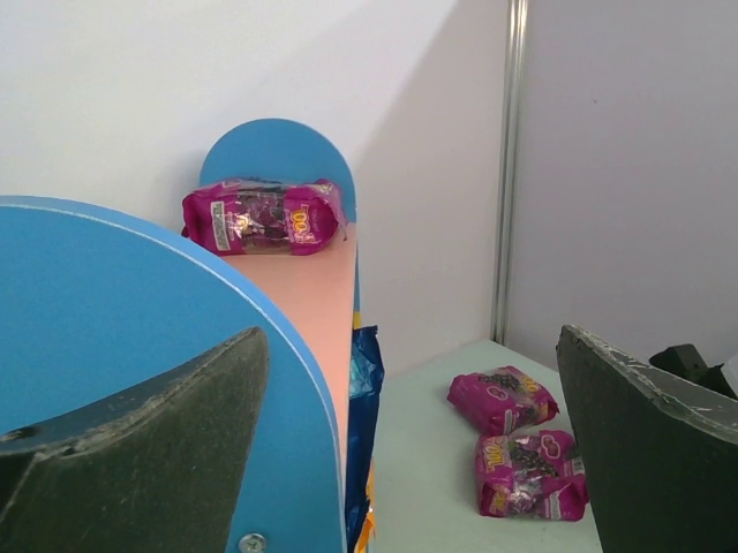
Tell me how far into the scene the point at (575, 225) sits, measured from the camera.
982 mm
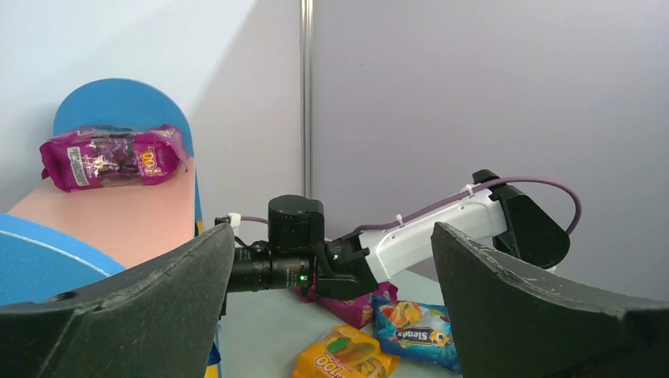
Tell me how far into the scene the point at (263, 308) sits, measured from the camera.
828 mm
